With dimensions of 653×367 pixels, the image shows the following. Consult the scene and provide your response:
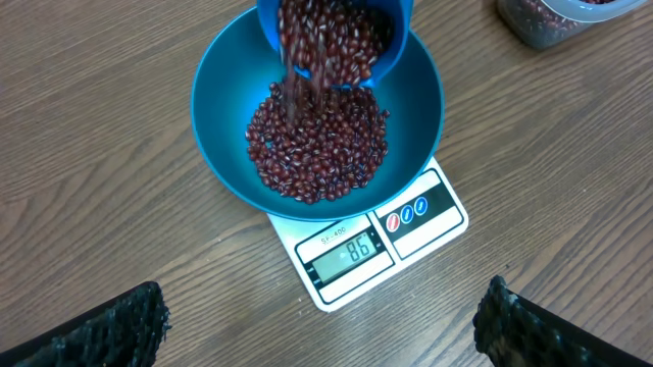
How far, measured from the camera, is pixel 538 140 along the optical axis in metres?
0.327

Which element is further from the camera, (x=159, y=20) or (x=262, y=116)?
(x=159, y=20)

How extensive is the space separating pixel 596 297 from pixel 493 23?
29.1 cm

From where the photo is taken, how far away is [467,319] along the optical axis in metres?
0.283

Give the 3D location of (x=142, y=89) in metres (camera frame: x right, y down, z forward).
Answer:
(-0.186, -0.096, 0.330)

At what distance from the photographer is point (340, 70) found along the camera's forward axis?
198 millimetres

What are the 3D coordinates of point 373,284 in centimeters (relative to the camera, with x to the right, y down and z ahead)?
(3.9, 8.3, 27.5)

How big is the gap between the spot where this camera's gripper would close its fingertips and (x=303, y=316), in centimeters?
20.2

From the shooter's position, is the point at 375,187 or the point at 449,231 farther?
the point at 449,231

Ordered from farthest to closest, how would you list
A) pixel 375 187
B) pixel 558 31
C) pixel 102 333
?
pixel 558 31
pixel 375 187
pixel 102 333

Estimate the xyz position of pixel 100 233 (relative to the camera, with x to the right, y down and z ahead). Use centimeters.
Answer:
(-20.2, 4.4, 29.3)

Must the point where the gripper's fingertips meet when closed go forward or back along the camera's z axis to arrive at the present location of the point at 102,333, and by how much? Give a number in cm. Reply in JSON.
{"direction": "back", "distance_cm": 2.5}

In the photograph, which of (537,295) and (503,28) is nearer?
(537,295)

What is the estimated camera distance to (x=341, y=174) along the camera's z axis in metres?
0.262

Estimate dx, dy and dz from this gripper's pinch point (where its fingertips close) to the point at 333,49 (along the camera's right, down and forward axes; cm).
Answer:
(0.4, -11.3, 9.8)

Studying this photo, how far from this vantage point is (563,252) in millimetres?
300

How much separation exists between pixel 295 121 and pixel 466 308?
0.215m

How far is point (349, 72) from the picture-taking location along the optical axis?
7.80 inches

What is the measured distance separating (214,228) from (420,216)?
183 millimetres

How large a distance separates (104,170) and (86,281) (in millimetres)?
100

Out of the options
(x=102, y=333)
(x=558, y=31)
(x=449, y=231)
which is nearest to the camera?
(x=102, y=333)

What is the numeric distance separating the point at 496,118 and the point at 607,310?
0.649 feet

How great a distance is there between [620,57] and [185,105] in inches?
18.20

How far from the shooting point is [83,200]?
30.0 cm

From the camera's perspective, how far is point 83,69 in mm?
334

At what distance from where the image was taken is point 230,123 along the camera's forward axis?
260mm

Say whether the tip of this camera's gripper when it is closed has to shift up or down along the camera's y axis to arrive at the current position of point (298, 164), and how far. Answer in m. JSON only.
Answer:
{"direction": "up", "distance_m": 0.049}
